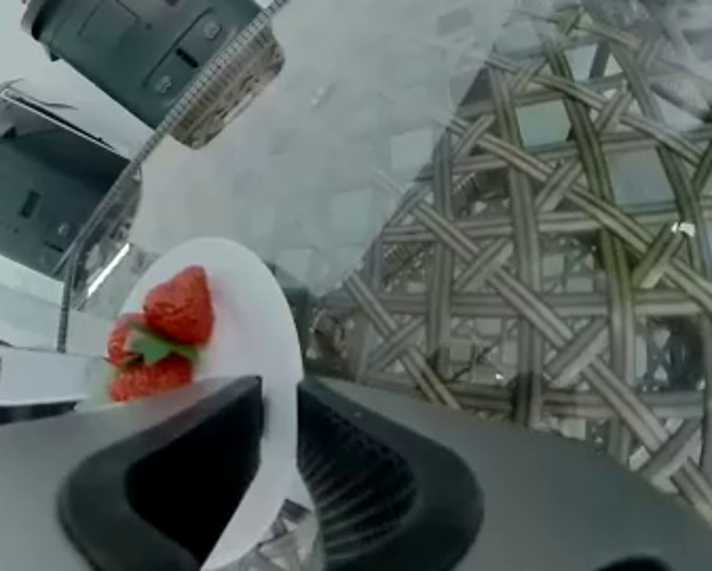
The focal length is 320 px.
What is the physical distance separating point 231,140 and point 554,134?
8.31 inches

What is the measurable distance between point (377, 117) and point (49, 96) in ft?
5.527

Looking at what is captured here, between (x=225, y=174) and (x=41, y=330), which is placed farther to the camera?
(x=41, y=330)

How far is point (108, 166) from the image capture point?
98.5 centimetres

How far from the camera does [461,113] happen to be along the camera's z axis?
0.440 feet

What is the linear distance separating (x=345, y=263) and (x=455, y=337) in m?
0.056

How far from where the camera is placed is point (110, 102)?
1099 mm

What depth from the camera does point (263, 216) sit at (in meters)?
0.175

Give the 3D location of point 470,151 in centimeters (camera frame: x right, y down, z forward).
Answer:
(5.0, -5.5, 12.8)

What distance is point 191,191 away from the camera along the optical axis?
8.73 inches

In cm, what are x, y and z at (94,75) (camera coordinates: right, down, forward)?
(-80.3, -65.0, 64.5)

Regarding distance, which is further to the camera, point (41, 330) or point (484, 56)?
point (41, 330)

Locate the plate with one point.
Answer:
(241, 305)

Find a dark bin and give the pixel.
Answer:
(132, 11)

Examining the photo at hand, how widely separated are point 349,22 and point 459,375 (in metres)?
0.241

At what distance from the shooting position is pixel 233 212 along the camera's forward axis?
0.189 m

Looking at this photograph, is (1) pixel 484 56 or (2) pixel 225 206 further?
(2) pixel 225 206

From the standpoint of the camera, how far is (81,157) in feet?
2.839

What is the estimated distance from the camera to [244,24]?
0.754m
